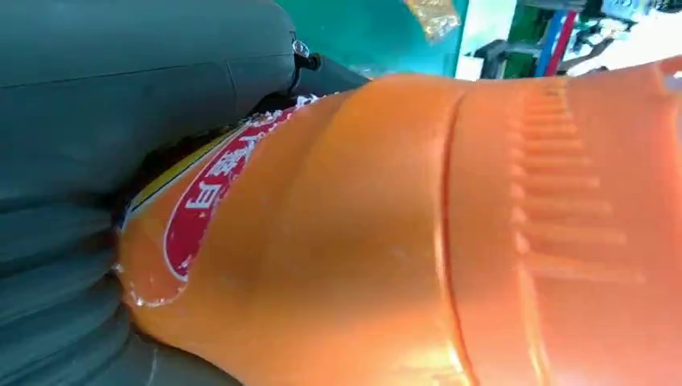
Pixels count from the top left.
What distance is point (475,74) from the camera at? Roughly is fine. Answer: 88 cm.
